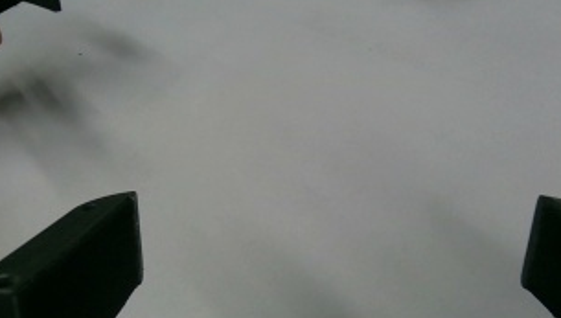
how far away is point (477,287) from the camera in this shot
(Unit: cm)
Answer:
15.9 cm
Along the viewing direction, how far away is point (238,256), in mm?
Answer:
198 mm
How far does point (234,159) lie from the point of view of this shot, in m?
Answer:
0.240 m
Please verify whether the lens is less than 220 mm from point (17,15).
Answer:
no
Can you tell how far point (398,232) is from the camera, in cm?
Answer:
18.4 cm
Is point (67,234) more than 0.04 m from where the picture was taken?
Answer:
yes
